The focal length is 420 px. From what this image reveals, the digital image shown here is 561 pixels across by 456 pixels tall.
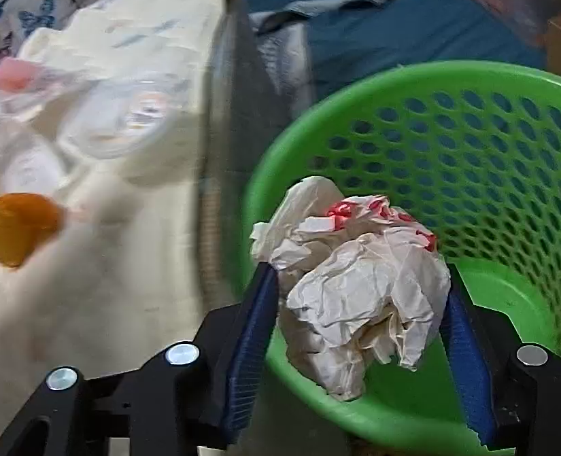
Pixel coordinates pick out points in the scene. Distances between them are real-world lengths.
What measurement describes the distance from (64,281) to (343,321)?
0.183 m

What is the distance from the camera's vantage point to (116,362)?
174 millimetres

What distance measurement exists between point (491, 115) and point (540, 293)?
202mm

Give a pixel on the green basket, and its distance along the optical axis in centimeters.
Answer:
(555,165), 27.5 centimeters

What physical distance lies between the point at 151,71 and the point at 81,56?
0.611ft

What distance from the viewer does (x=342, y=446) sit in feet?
1.002

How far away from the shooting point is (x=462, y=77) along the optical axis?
0.279 m

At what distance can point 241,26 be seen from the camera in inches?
16.60

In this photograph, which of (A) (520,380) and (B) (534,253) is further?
(B) (534,253)

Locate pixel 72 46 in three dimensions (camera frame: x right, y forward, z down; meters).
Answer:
(-0.303, 0.497, -0.236)

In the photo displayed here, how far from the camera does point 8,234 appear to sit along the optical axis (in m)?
0.224

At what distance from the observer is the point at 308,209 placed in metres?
0.118

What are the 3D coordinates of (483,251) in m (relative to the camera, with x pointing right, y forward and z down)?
(0.210, 0.404, 0.030)

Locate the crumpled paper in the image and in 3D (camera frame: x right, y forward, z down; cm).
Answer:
(365,294), at (1.9, 9.5, 1.6)

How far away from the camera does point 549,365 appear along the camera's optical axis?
0.066 m

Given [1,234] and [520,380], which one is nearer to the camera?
[520,380]

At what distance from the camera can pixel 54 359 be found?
0.186 m

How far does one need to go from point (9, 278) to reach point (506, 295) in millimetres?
448

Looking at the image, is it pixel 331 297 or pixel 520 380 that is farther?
pixel 331 297
